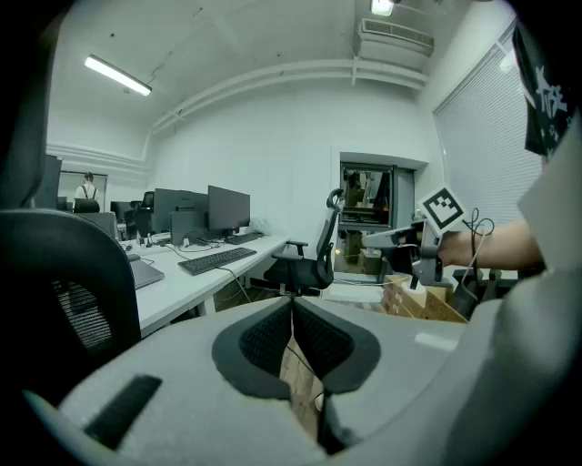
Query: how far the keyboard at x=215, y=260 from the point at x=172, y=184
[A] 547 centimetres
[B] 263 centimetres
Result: B
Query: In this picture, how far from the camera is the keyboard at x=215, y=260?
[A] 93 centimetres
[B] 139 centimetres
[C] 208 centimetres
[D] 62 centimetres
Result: D
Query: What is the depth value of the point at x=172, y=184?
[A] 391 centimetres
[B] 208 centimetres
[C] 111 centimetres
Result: B
